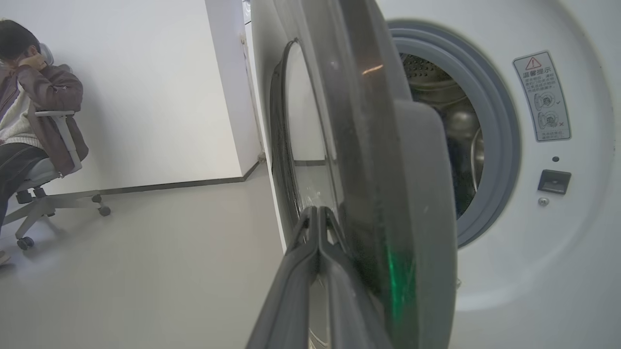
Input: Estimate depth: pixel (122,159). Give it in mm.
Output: 1524 millimeters
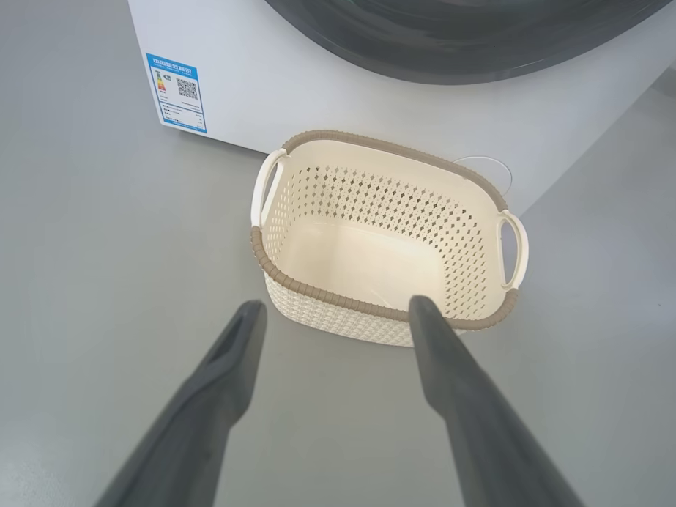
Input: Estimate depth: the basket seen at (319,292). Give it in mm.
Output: 306 millimeters
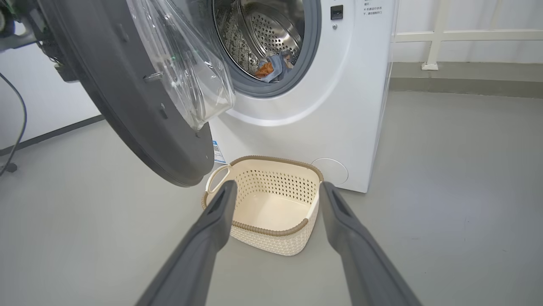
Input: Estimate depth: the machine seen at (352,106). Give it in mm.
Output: 420 millimeters
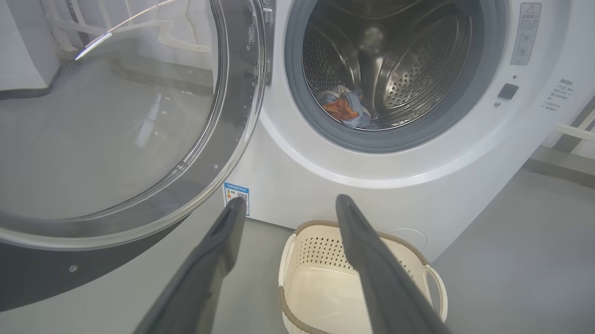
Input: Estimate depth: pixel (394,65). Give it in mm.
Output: 608 millimeters
